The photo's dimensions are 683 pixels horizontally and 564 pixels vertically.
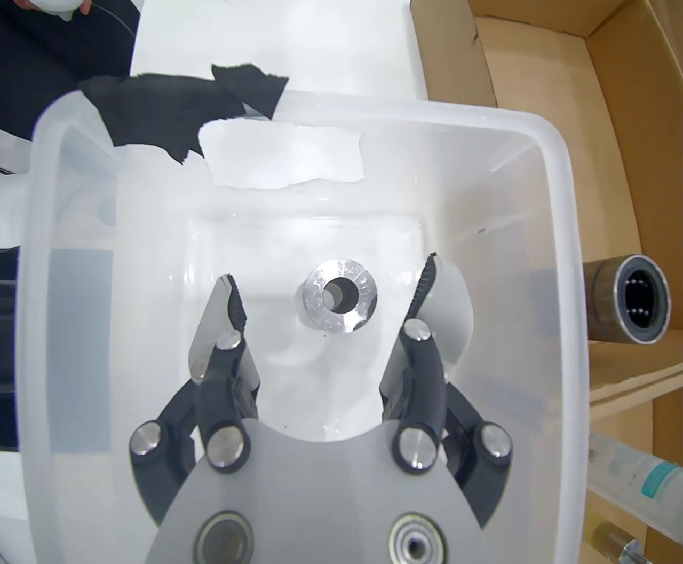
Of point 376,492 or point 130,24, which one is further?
point 130,24

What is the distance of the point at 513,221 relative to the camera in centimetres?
11.5

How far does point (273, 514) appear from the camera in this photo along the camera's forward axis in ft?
0.15

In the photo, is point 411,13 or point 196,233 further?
point 411,13

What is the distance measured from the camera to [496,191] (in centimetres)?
12.2

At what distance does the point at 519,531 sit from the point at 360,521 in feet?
0.43

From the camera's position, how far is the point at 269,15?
0.652 feet

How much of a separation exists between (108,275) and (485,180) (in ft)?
0.62

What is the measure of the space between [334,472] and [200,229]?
6.56 inches

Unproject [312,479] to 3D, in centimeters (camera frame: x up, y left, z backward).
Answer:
(-4.4, 0.4, -5.2)

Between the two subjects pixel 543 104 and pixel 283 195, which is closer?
pixel 283 195

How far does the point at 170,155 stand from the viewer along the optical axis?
0.349 feet

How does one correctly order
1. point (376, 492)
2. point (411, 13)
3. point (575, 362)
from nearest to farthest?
1. point (376, 492)
2. point (575, 362)
3. point (411, 13)

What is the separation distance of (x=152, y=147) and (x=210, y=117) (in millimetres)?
34

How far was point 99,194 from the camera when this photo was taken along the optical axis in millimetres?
104

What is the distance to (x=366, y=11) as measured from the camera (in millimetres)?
208

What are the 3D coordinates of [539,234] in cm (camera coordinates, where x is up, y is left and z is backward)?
(1.6, -8.8, -10.2)

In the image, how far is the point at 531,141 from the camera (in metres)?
0.10

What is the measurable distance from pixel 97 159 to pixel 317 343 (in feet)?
0.49

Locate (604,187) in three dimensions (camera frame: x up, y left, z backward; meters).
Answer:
(0.077, -0.249, -0.210)

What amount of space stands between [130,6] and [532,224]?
1.951ft

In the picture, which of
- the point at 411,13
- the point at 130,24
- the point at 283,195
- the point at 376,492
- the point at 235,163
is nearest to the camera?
the point at 376,492

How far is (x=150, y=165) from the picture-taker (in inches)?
4.57
